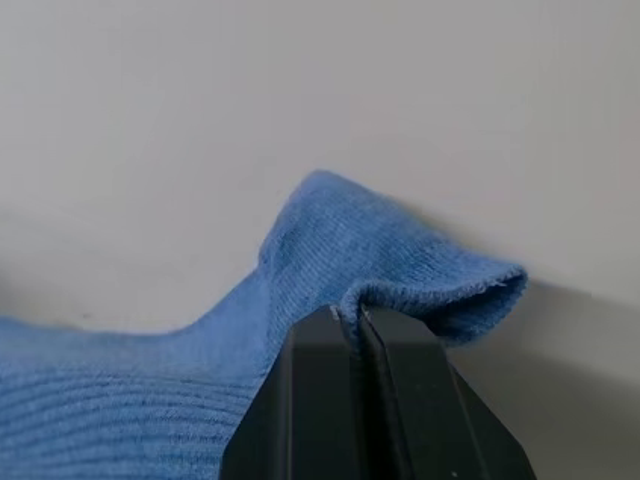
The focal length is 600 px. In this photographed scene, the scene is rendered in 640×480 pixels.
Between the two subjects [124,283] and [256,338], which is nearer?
[256,338]

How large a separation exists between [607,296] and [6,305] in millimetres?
206

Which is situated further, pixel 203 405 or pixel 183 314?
pixel 183 314

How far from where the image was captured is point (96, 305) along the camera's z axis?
0.634 feet

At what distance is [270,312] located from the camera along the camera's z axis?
12.5 centimetres

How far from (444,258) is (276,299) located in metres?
0.036

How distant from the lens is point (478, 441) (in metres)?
0.064

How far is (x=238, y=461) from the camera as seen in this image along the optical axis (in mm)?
64

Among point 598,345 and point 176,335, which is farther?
point 176,335

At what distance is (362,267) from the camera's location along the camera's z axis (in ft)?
0.386

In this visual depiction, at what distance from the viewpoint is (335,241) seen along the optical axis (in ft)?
0.407

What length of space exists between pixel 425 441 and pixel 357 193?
79 millimetres

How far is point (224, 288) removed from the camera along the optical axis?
0.167 m

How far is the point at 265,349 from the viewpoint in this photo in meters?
0.119

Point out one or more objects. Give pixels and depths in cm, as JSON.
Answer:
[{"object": "cuff", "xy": [421, 279], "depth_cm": 11.3}]

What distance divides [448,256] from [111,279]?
0.124 metres

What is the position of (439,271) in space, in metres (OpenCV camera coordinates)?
(0.023, 0.006, 0.113)

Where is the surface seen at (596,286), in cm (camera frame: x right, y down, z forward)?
(5.5, 0.9, 11.8)
